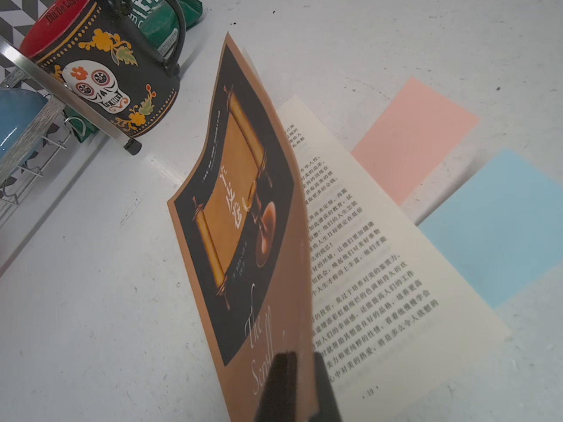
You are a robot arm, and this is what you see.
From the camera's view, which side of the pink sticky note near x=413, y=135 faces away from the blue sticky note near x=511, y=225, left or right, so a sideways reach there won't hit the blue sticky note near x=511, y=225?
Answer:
Left.
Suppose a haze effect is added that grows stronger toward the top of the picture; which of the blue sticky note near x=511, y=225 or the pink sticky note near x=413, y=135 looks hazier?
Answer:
The pink sticky note.
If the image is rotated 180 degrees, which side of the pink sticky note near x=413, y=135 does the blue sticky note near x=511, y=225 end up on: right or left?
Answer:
Left.
